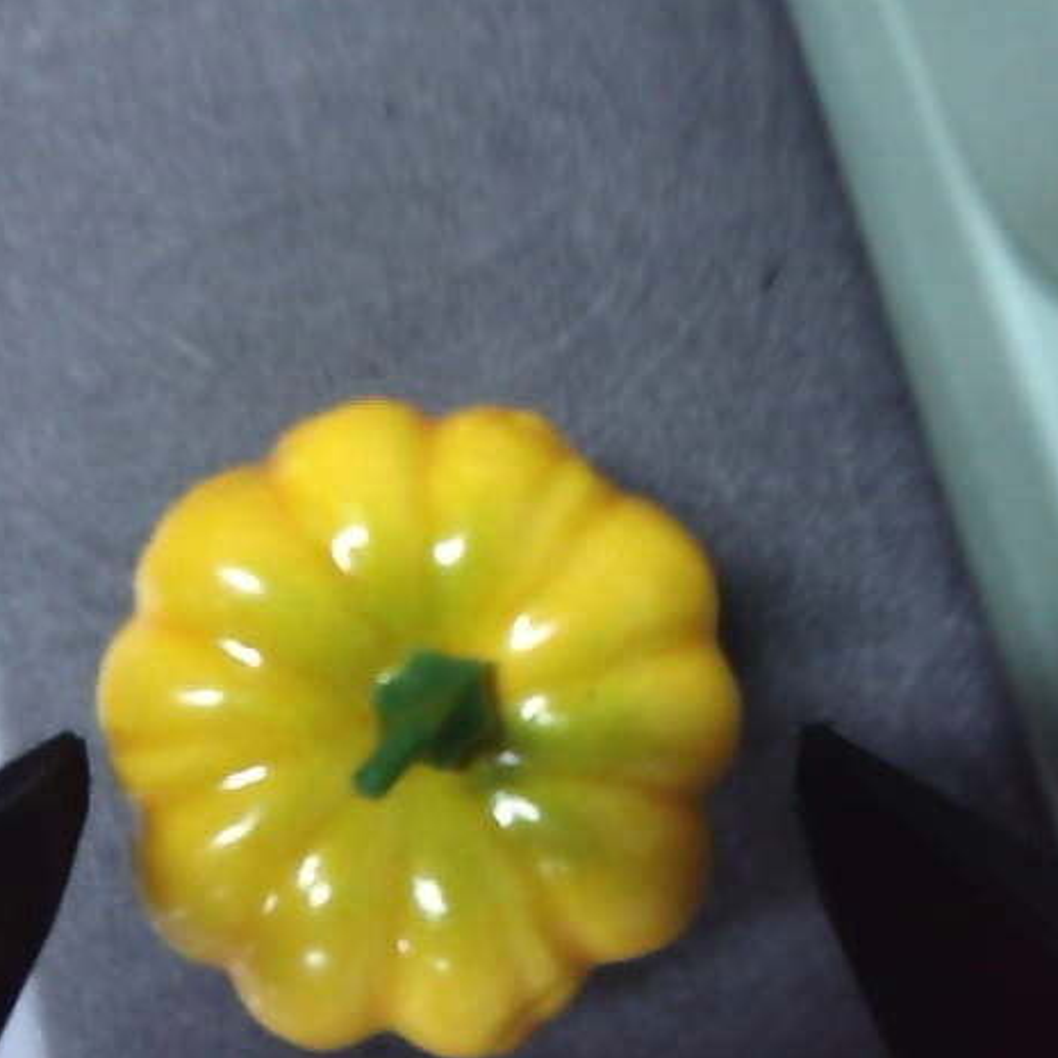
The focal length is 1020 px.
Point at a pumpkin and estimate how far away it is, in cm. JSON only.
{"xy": [419, 715], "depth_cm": 10.9}
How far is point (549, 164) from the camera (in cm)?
18.0
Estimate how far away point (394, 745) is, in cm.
10.8
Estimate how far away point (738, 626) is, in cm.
16.5
